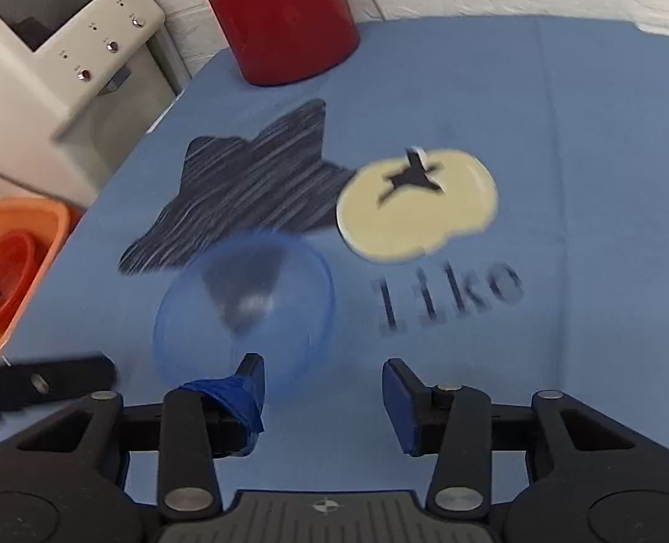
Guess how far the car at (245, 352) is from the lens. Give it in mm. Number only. Not found.
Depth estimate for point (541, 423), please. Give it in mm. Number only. 77
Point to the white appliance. (20, 37)
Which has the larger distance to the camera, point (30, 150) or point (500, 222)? point (30, 150)
